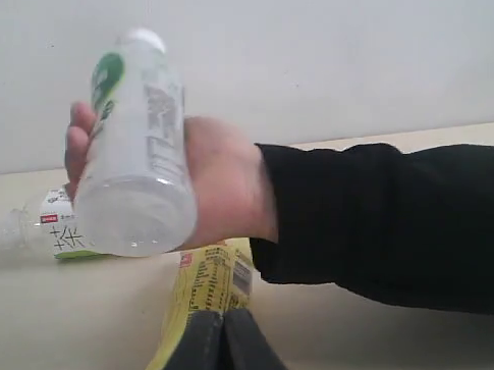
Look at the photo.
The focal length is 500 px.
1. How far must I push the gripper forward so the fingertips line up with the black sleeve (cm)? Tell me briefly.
About 14.5 centimeters along the axis.
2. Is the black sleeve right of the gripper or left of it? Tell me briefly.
Should be right.
